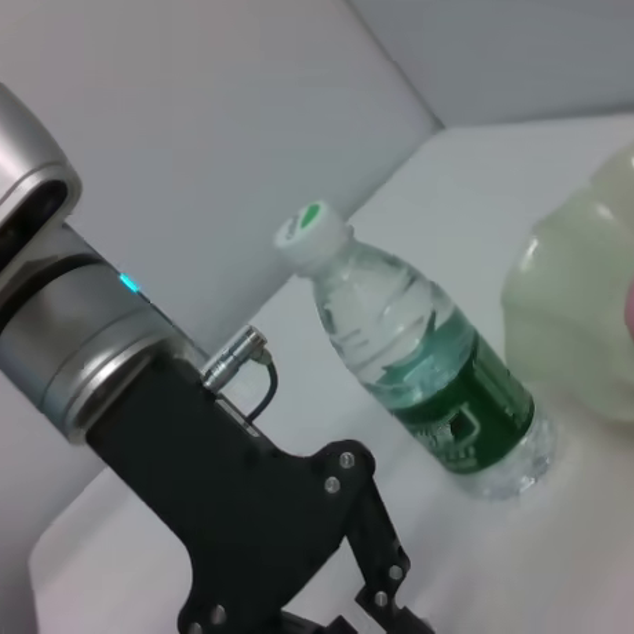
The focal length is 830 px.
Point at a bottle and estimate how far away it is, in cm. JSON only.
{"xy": [411, 348], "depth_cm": 37.8}
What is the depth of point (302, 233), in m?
0.36
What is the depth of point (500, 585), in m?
0.39
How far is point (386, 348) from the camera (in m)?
0.38
